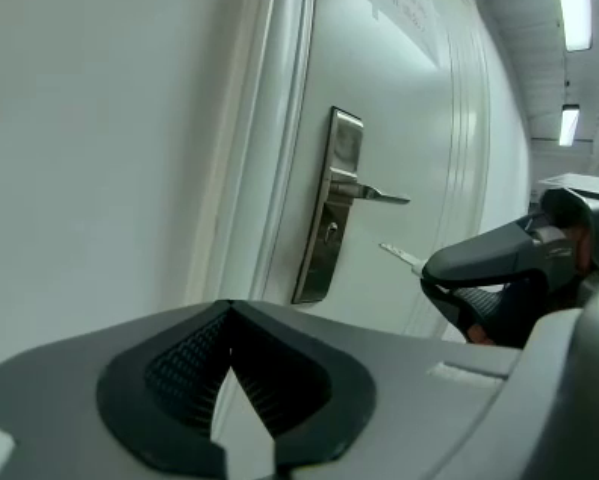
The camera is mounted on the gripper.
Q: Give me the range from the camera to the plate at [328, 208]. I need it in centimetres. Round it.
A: It's about 37 cm away.
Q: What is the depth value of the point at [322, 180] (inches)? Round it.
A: Around 14 in.
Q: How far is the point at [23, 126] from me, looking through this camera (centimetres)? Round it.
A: That's 10 cm.
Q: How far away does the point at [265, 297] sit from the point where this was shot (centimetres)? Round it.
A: Maybe 36 cm.
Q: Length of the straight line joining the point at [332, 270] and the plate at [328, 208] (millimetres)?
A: I get 113 mm.
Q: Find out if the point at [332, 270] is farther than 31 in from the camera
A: no
